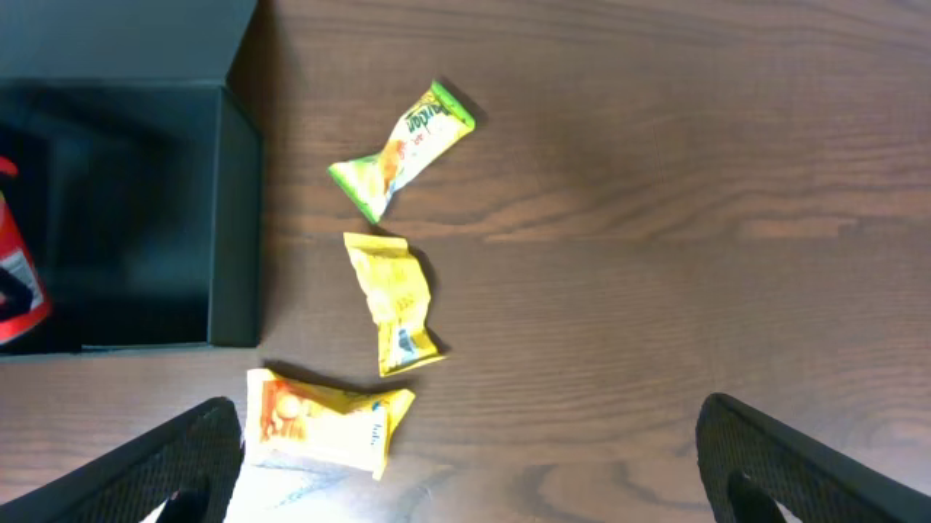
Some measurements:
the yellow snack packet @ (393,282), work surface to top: 36 mm
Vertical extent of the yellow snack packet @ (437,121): 35 mm
